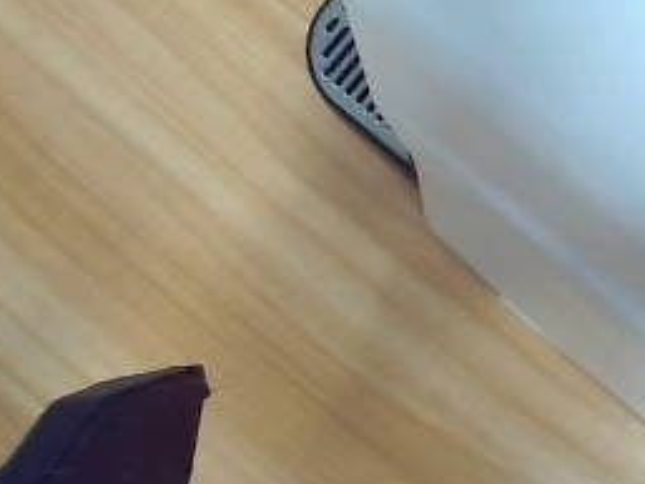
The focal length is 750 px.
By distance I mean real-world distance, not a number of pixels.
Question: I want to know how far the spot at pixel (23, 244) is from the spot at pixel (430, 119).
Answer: 24.4 cm

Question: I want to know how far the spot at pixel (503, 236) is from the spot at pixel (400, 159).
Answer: 10.4 cm

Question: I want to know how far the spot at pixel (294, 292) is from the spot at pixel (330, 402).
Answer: 5.5 cm

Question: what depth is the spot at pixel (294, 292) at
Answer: 36.6 cm

